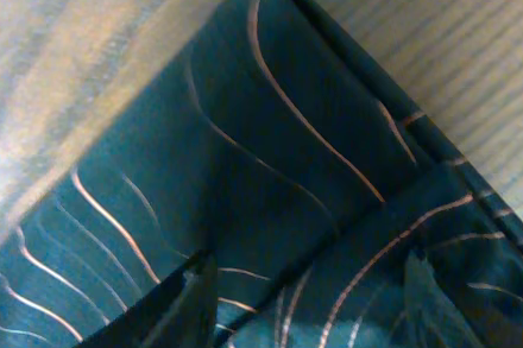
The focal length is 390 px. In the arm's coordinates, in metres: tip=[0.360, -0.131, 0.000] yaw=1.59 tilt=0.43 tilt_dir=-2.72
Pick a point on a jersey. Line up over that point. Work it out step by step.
Jersey: at (289, 188)
Spot straight below the gripper: (314, 267)
Offset right in the image ≈ -0.007 m
Offset up in the image ≈ 0.021 m
Image right, in the arm's axes = (cos(yaw), sin(yaw)) = (cos(1.59), sin(1.59)) = (-0.019, 1.000)
Image up, in the arm's axes = (-sin(yaw), cos(yaw)) = (-1.000, -0.019)
Move = offset right × image right + offset up × image up = -0.007 × (-0.019, 1.000) + 0.021 × (-1.000, -0.019) = (-0.021, -0.007) m
New position = tip + move = (0.360, -0.131) + (-0.021, -0.007) = (0.339, -0.138) m
Distance to move = √((-0.021)² + (-0.007)²) = 0.022 m
Lined up already (within 0.02 m)? 0.022 ≥ 0.02, so no
